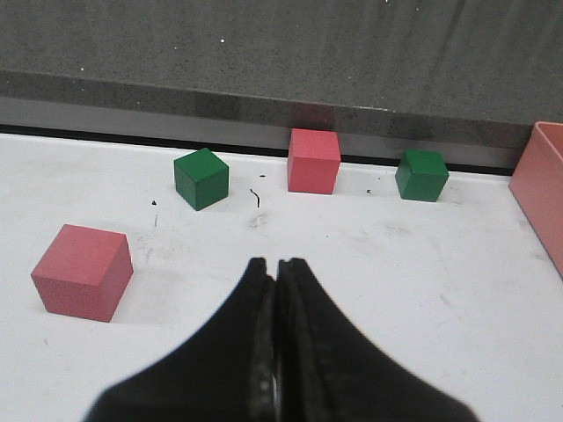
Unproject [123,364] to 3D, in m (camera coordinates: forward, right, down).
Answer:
(0.376, -0.137, 0.150)

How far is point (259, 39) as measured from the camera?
677mm

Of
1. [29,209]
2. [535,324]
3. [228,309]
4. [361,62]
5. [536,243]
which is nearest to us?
[228,309]

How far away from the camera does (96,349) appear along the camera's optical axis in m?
0.383

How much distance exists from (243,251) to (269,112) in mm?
192

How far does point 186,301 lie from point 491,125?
44.6 centimetres

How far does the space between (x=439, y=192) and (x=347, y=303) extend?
21.7cm

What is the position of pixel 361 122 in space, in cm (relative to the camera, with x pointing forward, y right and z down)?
(57.6, 10.5, -9.2)

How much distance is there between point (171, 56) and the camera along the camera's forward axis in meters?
0.599

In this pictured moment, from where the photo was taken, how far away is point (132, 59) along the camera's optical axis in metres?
0.580

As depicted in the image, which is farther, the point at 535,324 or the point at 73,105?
the point at 73,105

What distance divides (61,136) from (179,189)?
200mm

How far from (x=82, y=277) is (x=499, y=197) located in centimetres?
53.1

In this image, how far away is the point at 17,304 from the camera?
15.95 inches

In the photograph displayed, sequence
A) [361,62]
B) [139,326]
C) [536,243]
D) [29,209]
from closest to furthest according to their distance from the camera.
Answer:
[139,326]
[29,209]
[536,243]
[361,62]

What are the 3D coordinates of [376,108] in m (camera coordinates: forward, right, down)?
(0.561, 0.123, -0.108)

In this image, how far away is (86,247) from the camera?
1.285 ft

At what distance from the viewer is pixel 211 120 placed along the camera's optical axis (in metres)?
0.579

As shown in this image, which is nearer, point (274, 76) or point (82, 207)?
point (82, 207)

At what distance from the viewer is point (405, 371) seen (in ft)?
0.224

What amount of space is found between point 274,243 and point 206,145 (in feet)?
0.645

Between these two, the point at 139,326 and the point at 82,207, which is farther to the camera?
the point at 82,207

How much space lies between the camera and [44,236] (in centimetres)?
46.6
